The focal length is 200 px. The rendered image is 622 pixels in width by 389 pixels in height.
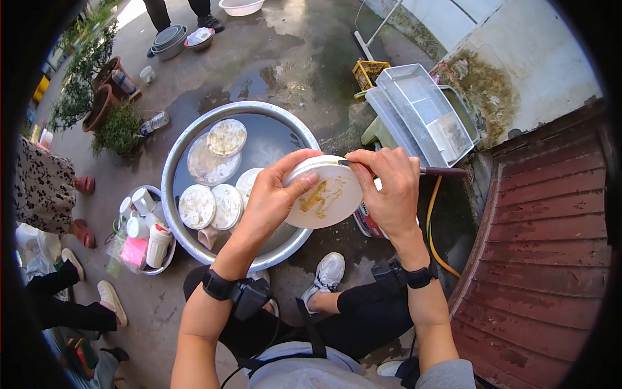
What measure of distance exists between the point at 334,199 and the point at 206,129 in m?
0.564

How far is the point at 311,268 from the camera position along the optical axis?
717mm

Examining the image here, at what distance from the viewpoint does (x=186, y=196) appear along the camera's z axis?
566mm

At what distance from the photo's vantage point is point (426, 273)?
244 mm

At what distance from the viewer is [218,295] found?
0.701 feet

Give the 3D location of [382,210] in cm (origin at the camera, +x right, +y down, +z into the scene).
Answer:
(8.4, 1.3, 24.1)

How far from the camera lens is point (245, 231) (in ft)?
0.717

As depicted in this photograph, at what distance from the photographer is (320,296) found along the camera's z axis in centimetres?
58.5

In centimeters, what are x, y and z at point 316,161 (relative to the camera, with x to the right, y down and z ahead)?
(0.0, -5.4, 26.7)

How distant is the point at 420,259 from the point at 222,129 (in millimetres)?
683

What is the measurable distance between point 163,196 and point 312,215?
53.6 centimetres

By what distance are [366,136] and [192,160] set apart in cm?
64.9

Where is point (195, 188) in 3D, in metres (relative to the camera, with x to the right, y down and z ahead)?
(-0.399, -0.040, 0.573)

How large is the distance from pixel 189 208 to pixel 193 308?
45.2cm

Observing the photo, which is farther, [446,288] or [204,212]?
[446,288]

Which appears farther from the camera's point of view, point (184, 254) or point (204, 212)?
point (184, 254)

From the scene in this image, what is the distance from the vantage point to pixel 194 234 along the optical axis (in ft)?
1.845

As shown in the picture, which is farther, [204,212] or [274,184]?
[204,212]

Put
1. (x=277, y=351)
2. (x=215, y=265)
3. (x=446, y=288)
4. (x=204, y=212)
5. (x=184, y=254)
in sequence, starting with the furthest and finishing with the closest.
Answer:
(x=446, y=288)
(x=184, y=254)
(x=204, y=212)
(x=277, y=351)
(x=215, y=265)

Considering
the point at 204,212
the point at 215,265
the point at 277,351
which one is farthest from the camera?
the point at 204,212

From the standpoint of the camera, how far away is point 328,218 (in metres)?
0.344

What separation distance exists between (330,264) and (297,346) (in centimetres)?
33.9

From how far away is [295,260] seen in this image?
2.339 feet
